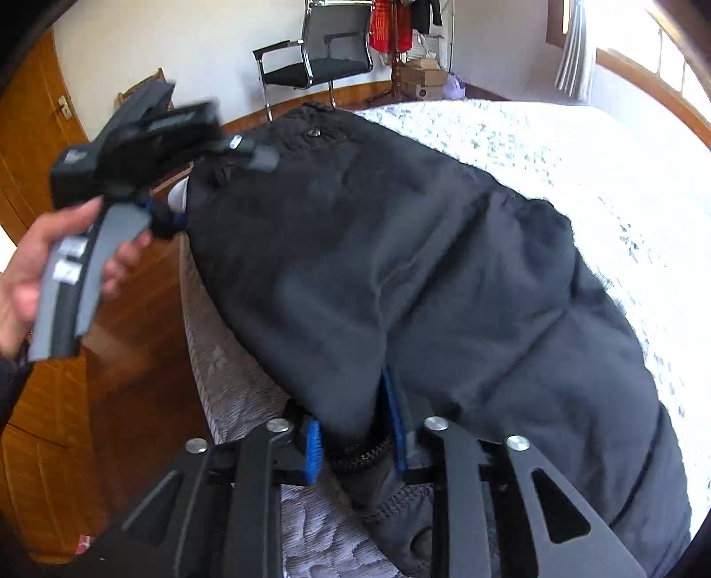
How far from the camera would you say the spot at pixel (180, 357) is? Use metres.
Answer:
0.784 metres
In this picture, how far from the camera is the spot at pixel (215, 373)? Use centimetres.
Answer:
16.5 centimetres
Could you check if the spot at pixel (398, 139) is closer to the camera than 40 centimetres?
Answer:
yes
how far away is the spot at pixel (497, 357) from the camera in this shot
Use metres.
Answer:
0.119 metres
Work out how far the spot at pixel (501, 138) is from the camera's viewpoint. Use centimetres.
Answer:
36.2 centimetres
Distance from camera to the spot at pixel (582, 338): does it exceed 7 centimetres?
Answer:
yes
